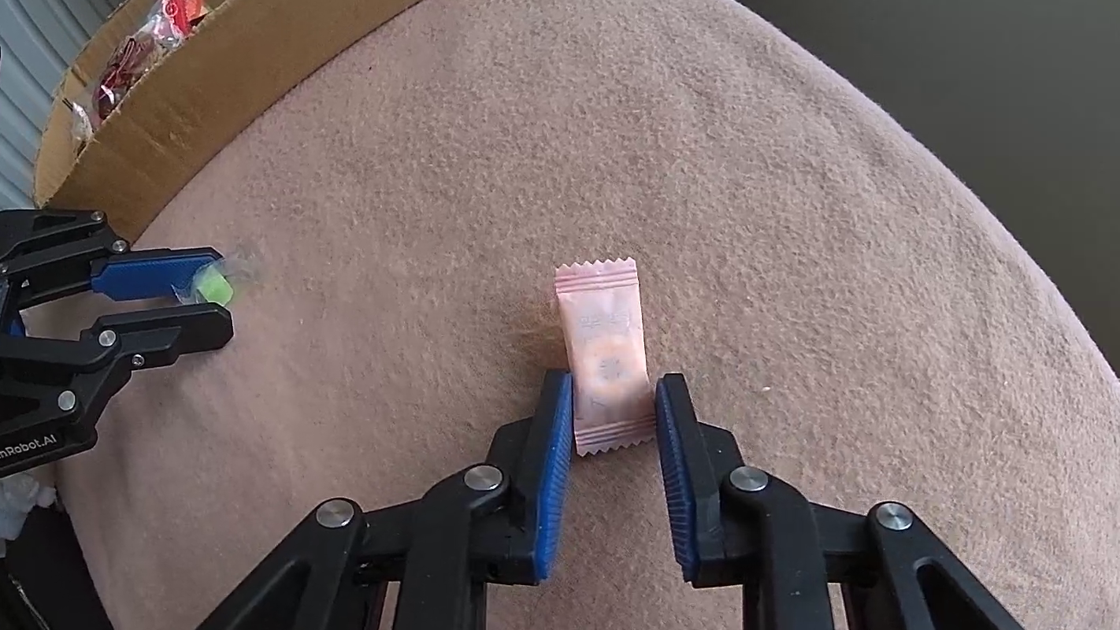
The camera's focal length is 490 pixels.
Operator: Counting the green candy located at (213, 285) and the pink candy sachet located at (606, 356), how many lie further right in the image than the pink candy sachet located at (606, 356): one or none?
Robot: none
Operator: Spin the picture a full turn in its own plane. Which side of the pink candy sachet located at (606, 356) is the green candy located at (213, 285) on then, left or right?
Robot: left
